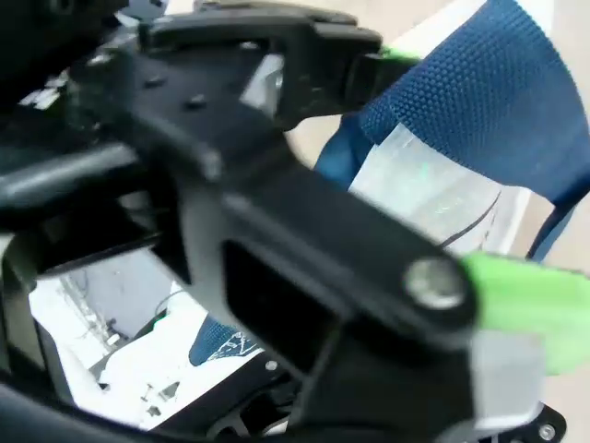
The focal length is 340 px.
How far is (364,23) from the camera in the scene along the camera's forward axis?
1.051 feet

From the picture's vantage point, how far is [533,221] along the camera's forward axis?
25.7cm

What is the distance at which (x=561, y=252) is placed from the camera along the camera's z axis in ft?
0.788

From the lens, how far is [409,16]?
29.2cm
